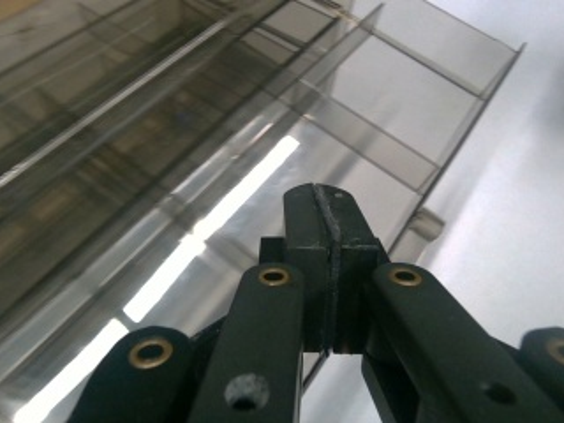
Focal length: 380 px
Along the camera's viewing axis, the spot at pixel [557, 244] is 22.8 cm out.
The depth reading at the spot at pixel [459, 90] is 28.8 cm.
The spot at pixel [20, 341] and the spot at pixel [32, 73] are 14.9 cm apart.
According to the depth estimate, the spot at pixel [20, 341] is 17.6 cm from the camera.
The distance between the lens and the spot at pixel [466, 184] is 24.4 cm.
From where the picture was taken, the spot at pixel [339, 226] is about 9.1 cm away.
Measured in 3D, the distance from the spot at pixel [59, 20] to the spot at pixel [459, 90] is 27.1 cm.
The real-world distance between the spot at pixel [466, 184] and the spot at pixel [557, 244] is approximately 6.1 cm.
